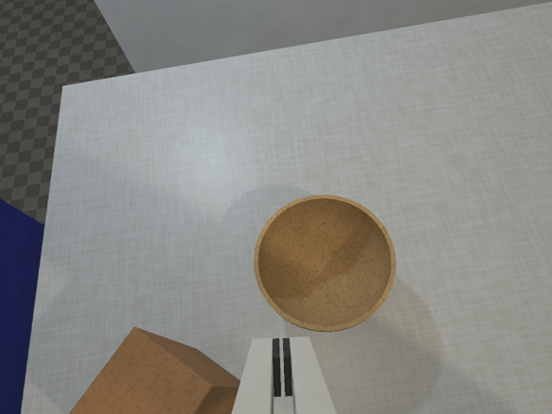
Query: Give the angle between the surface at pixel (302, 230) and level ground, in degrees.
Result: about 56°
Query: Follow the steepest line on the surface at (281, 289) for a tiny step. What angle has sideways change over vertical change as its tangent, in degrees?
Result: about 36°
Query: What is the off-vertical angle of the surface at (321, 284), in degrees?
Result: about 90°
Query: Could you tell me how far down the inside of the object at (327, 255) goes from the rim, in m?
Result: about 0.053 m
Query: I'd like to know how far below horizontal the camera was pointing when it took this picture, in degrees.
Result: about 65°
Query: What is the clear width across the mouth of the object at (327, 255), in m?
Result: about 0.097 m
